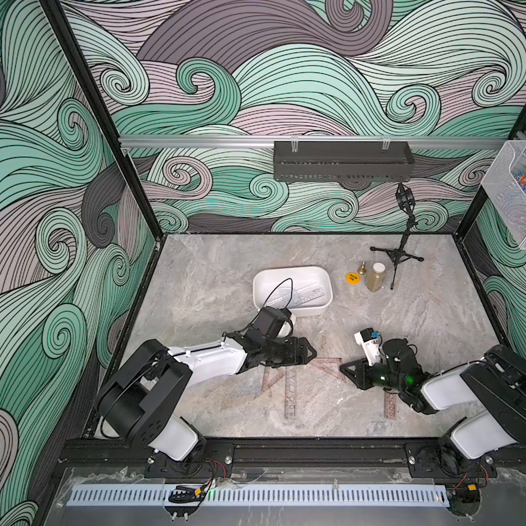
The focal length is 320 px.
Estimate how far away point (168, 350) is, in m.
0.500
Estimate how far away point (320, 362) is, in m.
0.906
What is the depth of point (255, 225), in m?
1.241
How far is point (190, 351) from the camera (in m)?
0.534
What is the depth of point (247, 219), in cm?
122.8
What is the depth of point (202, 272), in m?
1.111
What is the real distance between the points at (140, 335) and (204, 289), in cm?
23.4
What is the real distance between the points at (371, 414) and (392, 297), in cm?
37.9
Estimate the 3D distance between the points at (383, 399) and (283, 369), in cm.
27.8
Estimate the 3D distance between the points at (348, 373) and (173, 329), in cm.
53.6
